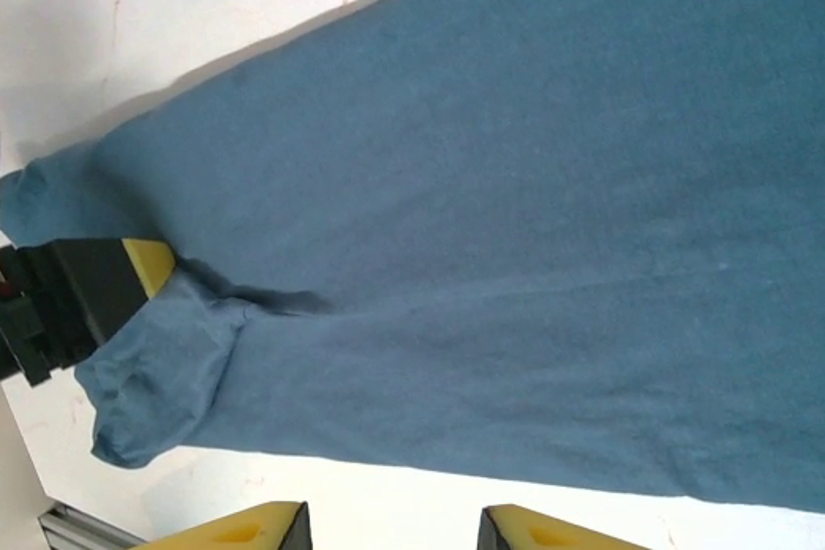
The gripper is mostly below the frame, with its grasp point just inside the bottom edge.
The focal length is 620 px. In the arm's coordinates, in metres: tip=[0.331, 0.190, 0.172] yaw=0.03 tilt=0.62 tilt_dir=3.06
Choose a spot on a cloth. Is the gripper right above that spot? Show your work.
Cloth: pixel (544, 218)
Going straight down, the gripper lands at: (660, 262)
Offset right in the image: about -0.043 m
Offset up in the image: about 0.008 m
Image right, in the arm's axes = (cos(yaw), sin(yaw)) = (cos(0.03), sin(0.03)) = (1.000, 0.030)
Image up, in the arm's axes = (-sin(yaw), cos(yaw)) = (-0.030, 1.000)
Move = offset right * image right + offset up * image up = -0.043 * (1.000, 0.030) + 0.008 * (-0.030, 1.000) = (-0.043, 0.007) m
Target = tip + move = (0.331, 0.190) + (-0.043, 0.007) = (0.288, 0.197) m
Length of the move = sqrt((-0.043)^2 + 0.007^2) = 0.044 m
Lined up (within 0.02 m)? 0.044 >= 0.02, so no
